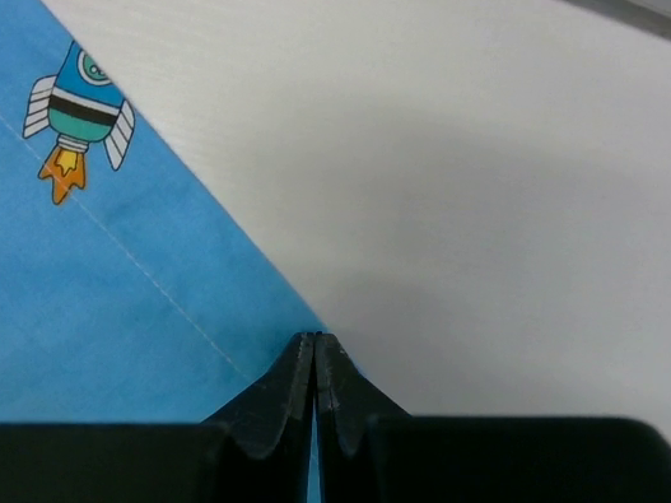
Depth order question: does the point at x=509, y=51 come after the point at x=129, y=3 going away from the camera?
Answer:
yes
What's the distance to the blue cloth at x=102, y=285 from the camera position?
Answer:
13.8 cm
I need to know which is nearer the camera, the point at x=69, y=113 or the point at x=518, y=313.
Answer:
the point at x=69, y=113
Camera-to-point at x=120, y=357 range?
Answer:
14.0 cm
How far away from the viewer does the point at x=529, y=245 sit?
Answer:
16.0 cm
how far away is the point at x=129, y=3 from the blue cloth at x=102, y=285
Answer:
7.7 cm
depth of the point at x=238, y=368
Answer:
14.5 cm
